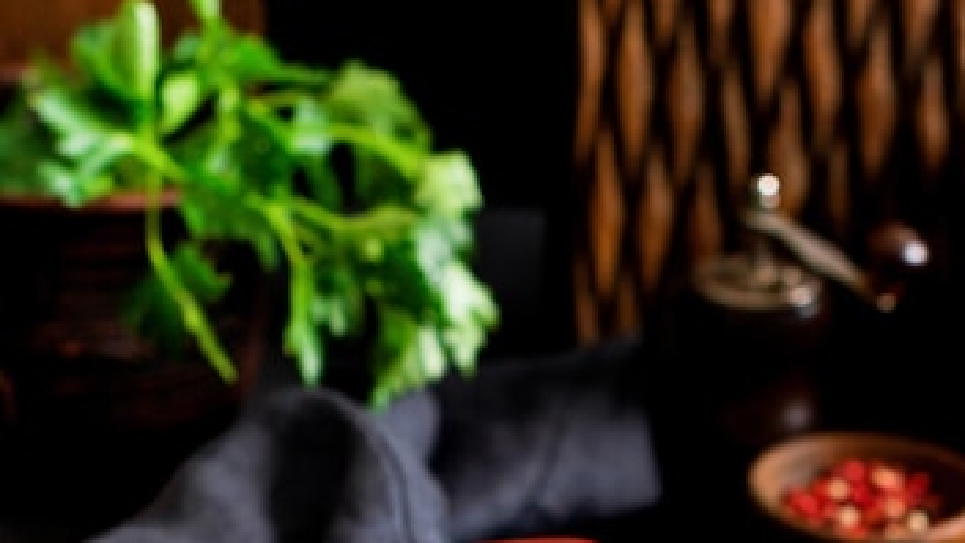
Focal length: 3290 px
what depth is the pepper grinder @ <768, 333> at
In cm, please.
About 145.6 centimetres
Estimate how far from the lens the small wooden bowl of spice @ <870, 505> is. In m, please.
About 1.423 metres
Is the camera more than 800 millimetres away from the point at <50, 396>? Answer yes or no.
Yes
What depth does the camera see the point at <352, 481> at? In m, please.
About 1.355 metres
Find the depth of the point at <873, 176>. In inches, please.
About 62.0 inches
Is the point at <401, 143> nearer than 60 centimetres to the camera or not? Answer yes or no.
No
